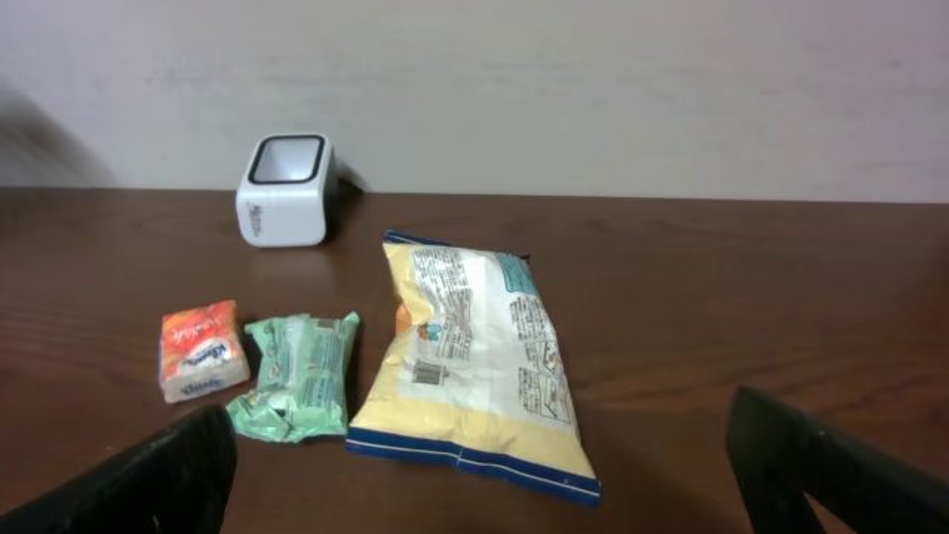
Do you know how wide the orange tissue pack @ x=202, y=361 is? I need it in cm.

around 5.2 centimeters

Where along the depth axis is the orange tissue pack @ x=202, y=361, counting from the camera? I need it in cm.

around 31.6 centimeters

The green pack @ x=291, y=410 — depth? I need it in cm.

around 27.6 centimeters

